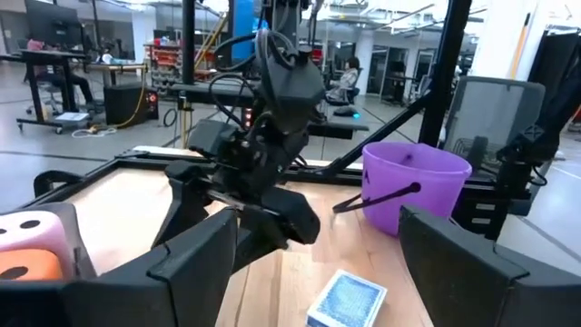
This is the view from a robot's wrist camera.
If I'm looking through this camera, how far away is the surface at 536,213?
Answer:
106.7 in.
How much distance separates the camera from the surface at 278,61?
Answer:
11.2 in.
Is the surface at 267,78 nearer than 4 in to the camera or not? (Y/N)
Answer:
N.
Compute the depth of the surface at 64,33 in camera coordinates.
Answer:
138.8 in.
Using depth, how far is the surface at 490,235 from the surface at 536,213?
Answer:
104.4 in.
